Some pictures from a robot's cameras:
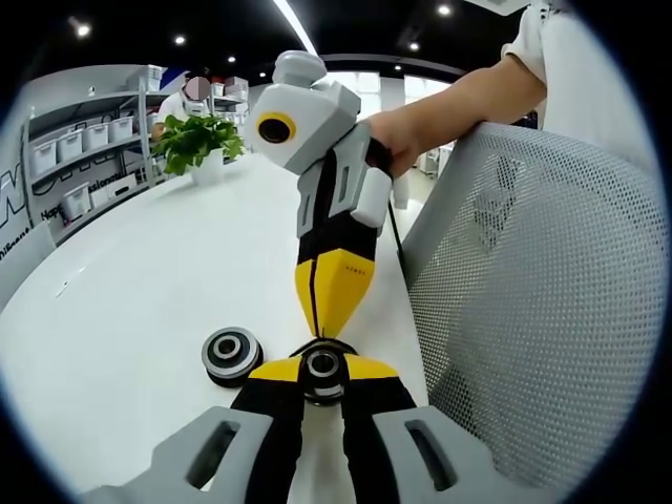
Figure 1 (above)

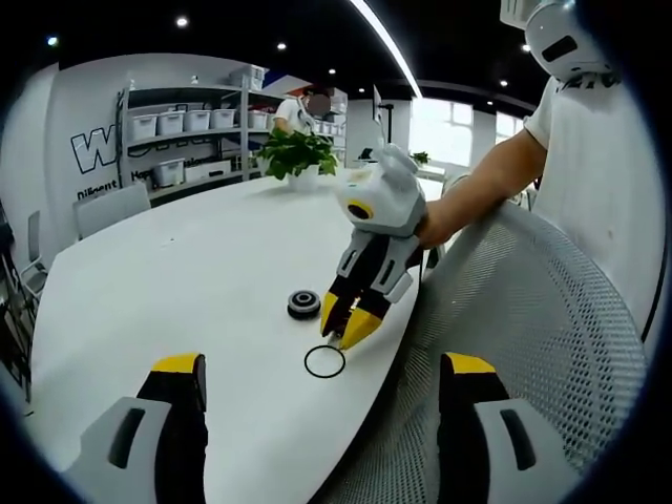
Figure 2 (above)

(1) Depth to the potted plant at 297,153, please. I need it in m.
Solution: It's 0.873 meters away.
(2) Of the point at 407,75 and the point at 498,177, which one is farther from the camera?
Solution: The more distant is the point at 407,75.
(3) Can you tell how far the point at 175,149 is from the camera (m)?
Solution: Approximately 1.956 meters.
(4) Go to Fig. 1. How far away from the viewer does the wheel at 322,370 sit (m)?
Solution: The wheel at 322,370 sits about 0.127 meters away.
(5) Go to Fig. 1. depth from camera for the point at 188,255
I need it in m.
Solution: The point at 188,255 sits about 0.270 meters away.
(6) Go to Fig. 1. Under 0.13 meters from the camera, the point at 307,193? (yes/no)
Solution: No.
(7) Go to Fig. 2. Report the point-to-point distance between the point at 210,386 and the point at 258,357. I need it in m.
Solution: Somewhere around 0.067 meters.
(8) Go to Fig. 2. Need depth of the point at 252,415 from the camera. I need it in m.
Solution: About 0.157 meters.
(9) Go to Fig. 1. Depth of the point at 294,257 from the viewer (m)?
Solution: Estimated at 0.259 meters.
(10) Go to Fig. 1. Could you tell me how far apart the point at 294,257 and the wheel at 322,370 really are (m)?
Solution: Straight line: 0.154 meters.
